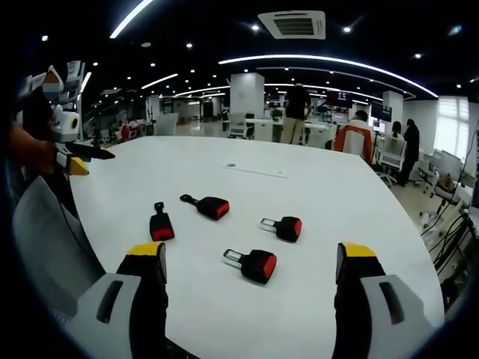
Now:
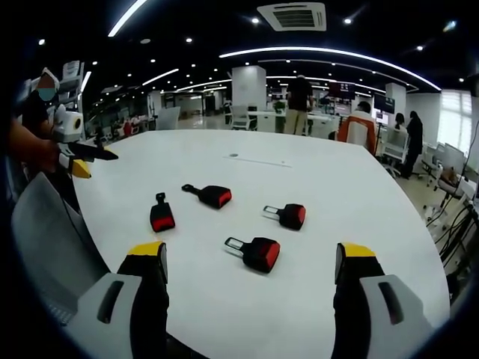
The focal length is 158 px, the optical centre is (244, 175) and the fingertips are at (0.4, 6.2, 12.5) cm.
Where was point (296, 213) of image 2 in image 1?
[293, 226]
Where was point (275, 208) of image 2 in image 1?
[272, 220]
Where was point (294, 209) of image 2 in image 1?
[290, 221]
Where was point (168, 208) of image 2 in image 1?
[167, 218]
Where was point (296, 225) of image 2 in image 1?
[292, 237]
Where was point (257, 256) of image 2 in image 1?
[255, 267]
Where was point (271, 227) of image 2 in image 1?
[268, 239]
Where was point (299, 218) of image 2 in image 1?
[295, 230]
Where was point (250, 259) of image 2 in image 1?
[248, 271]
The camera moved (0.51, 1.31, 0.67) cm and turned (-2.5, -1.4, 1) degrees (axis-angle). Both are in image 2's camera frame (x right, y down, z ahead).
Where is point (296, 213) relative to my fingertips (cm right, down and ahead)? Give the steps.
Same point in image 1: (293, 226)
Lens distortion: small
Corrected for the turn = (293, 226) rotated by (2.5, 1.4, -1) degrees = (297, 218)
Parallax in y = 218 - 213 = 5 px, too small to triangulate
Estimated depth ≈ 28.9 cm
Right of the camera ≈ 10.1 cm
Down from the camera ≈ 7.4 cm
From the fingertips = (right, down, depth) - fingertips = (10.1, 7.4, 28.9) - (0.4, 6.2, 12.5) = (9.7, 1.2, 16.4) cm
Would the fingertips close on that exact spot? no
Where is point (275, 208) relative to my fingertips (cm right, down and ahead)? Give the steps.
Same point in image 1: (272, 220)
Lens distortion: small
Corrected for the turn = (272, 220) rotated by (2.5, 1.4, -1) degrees = (276, 212)
Parallax in y = 212 - 208 = 4 px, too small to triangulate
Estimated depth ≈ 34.0 cm
Right of the camera ≈ 6.8 cm
Down from the camera ≈ 7.3 cm
From the fingertips = (right, down, depth) - fingertips = (6.8, 7.3, 34.0) - (0.4, 6.2, 12.5) = (6.4, 1.1, 21.5) cm
Would the fingertips close on that exact spot? no
